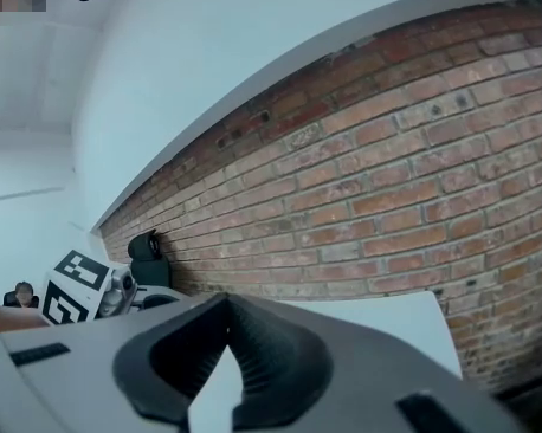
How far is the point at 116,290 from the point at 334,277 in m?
0.53

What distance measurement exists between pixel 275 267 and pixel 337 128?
46.9 cm

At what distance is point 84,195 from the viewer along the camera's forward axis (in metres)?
1.27

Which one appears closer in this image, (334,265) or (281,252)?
(334,265)

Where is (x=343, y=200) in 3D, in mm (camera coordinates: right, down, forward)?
(196, -41, 475)

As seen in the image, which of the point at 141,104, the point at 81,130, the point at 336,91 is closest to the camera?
the point at 336,91

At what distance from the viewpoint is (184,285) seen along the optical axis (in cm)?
89.4

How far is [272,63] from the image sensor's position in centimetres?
34.0

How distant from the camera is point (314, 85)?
429 mm

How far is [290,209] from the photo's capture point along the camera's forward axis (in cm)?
54.6

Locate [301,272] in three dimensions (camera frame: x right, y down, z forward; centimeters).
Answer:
(9.9, 18.0, 57.1)

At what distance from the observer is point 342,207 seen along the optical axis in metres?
0.48

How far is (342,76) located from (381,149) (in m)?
0.22

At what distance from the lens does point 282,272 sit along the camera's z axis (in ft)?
1.98

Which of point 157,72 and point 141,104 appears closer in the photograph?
point 157,72

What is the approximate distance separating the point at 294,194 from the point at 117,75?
1.17 m

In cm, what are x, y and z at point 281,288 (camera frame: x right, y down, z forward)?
(4.0, 25.2, 61.7)

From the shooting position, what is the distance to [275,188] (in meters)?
0.55

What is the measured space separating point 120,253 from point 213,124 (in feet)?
5.33

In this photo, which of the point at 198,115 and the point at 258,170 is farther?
the point at 258,170

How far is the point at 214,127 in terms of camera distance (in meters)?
0.59

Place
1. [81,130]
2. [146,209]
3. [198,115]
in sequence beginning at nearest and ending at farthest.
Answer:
1. [198,115]
2. [146,209]
3. [81,130]

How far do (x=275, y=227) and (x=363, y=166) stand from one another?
31.3cm
